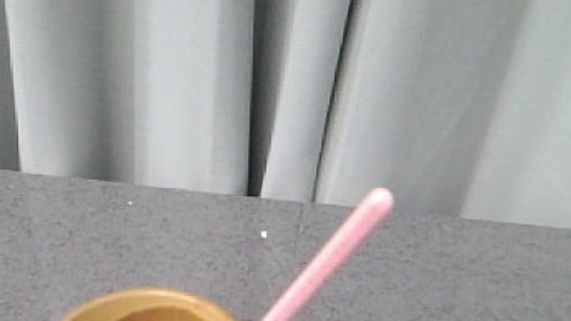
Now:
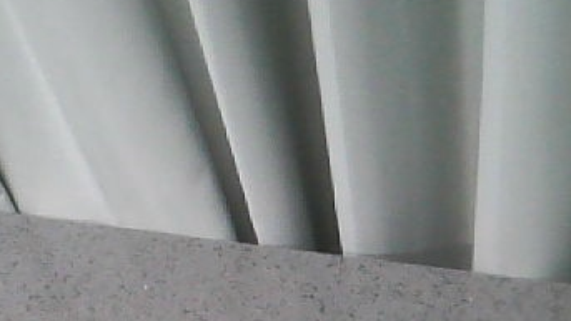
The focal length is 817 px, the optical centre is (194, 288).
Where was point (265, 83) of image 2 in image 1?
out of view
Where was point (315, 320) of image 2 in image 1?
out of view
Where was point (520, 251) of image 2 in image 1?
[45, 154]
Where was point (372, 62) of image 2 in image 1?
out of view
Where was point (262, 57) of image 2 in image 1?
out of view
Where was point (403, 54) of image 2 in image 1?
out of view
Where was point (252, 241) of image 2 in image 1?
out of view
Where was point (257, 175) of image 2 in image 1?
out of view
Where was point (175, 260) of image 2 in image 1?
out of view
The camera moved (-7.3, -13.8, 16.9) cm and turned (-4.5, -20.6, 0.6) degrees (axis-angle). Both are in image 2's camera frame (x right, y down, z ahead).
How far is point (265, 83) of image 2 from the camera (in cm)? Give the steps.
Match in image 1: out of view, so can't triangulate
Estimated depth: about 49.1 cm
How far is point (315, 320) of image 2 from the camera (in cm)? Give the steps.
Match in image 1: out of view, so can't triangulate
Estimated depth: about 49.8 cm
